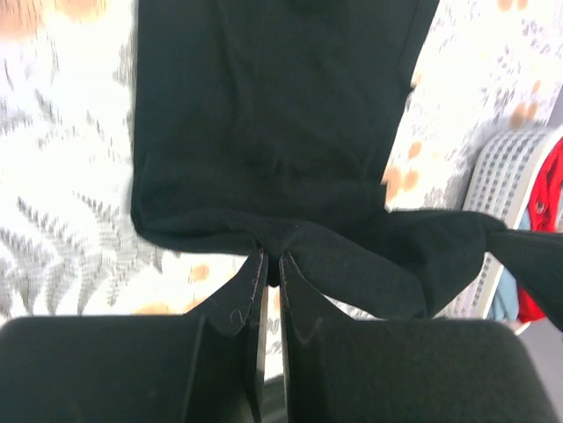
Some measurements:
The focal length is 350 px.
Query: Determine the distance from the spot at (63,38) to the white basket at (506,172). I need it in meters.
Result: 0.487 m
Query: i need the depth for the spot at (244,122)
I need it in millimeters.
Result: 275 mm
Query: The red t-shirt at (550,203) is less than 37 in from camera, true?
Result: yes
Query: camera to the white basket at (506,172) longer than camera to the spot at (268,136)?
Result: yes
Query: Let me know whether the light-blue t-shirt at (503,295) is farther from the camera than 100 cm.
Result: no
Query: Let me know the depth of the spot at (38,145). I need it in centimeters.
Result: 21.0 cm
